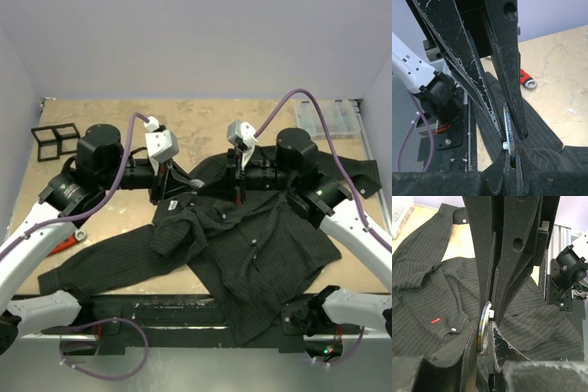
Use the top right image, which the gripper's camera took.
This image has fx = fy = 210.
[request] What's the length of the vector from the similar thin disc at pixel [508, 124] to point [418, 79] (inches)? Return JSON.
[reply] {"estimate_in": 15.3}
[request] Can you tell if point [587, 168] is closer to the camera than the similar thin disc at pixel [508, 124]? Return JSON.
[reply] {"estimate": false}
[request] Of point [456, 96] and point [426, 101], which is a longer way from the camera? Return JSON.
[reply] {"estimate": "point [456, 96]"}
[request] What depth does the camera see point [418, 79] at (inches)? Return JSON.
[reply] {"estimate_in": 18.9}
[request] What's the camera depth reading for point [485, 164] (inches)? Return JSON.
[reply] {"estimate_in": 19.5}
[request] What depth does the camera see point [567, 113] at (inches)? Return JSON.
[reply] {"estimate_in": 19.9}
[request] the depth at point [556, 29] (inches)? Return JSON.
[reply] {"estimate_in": 28.6}
